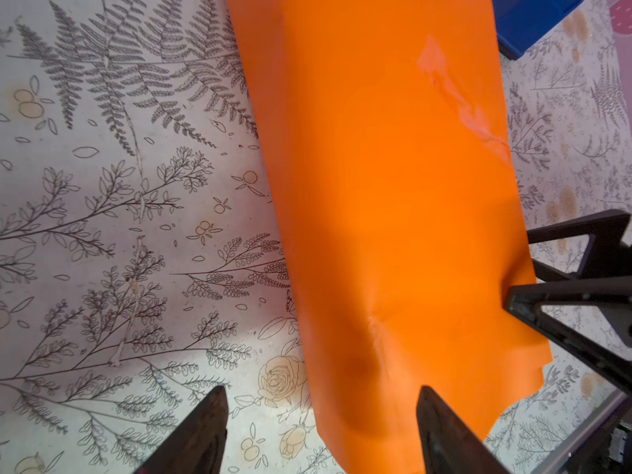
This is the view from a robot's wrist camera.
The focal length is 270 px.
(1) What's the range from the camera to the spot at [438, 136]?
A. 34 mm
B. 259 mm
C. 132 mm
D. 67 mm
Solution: C. 132 mm
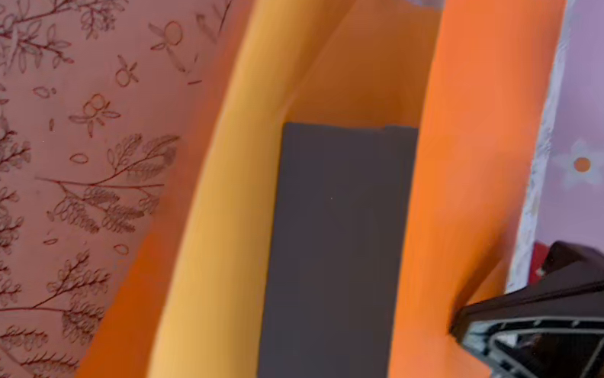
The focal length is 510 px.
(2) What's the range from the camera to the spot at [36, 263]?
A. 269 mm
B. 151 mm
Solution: B. 151 mm
